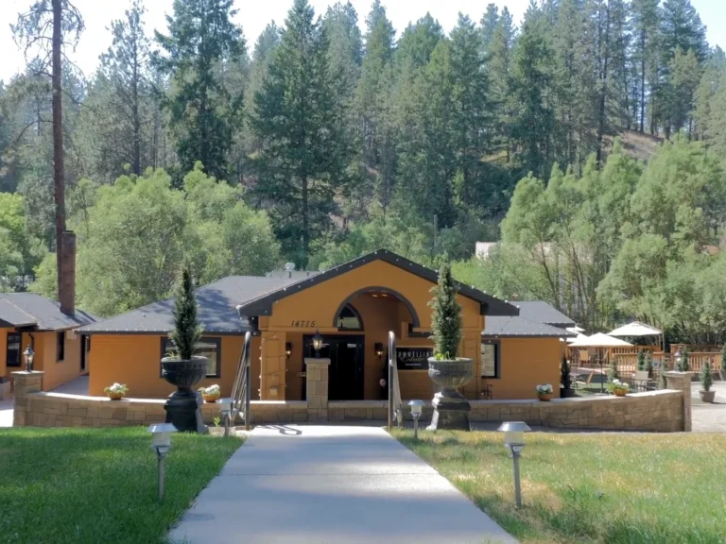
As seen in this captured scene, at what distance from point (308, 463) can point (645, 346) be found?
29044 mm

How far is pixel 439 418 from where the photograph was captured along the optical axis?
48.3 feet

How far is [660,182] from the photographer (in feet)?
129

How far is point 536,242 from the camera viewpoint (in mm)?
40110

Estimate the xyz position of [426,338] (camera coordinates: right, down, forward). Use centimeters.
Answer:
(168, 177, 1968)

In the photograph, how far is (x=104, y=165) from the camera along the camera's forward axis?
45118 millimetres

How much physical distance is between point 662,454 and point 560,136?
54241 mm

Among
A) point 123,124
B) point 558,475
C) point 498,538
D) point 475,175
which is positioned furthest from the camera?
point 475,175

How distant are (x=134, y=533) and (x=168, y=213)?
84.2ft

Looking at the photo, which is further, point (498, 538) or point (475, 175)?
point (475, 175)

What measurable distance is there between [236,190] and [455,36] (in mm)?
32627

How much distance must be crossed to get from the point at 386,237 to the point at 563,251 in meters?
12.2

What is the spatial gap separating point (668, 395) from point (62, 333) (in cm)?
2014

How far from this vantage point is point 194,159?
43.6 metres

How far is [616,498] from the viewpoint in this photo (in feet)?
26.5

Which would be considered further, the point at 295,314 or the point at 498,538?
the point at 295,314

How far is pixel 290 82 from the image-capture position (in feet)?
158

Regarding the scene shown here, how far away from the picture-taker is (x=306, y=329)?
60.4 ft

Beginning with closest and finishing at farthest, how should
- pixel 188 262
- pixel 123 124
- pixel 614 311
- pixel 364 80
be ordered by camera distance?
pixel 188 262 → pixel 614 311 → pixel 123 124 → pixel 364 80

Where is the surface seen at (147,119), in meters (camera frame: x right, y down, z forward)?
(-14.61, -10.37, 49.36)

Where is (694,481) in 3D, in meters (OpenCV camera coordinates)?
(4.02, 2.55, 9.19)

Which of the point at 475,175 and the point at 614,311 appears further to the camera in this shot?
the point at 475,175

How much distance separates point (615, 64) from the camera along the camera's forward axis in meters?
73.6
